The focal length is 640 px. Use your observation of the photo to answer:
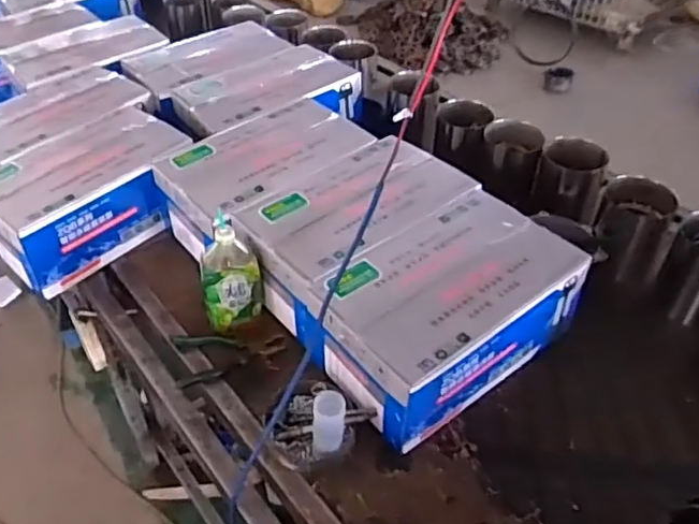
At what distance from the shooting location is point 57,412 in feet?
6.492

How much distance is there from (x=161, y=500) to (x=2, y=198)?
998 mm

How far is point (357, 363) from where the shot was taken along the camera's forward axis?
0.964 m

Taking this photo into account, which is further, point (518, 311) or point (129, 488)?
point (129, 488)

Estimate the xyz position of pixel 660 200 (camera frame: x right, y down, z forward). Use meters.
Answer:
(0.577, -0.118, 1.254)

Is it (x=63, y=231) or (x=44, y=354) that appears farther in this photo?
(x=44, y=354)

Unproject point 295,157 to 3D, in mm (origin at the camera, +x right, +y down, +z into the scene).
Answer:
(-109, -210, 1267)

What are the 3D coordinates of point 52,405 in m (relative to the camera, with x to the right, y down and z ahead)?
(-0.963, 0.462, 2.003)

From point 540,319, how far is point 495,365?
102mm

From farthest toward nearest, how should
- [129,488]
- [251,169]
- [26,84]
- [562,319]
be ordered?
[129,488] > [26,84] > [251,169] > [562,319]

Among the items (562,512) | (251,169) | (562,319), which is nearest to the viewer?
(562,512)

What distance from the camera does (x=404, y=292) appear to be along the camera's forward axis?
3.288ft

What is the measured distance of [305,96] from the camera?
1.455 m

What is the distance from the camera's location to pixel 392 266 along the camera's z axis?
1044mm

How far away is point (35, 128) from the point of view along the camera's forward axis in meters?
1.344

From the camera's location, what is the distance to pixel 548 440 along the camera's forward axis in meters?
1.049

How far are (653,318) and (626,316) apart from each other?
0.069 metres

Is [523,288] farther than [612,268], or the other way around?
[612,268]

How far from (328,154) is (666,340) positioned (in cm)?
69.8

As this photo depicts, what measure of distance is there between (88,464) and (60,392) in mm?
303

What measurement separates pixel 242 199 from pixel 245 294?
18.7 cm

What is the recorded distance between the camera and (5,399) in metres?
2.024

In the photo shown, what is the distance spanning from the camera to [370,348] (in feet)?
3.035
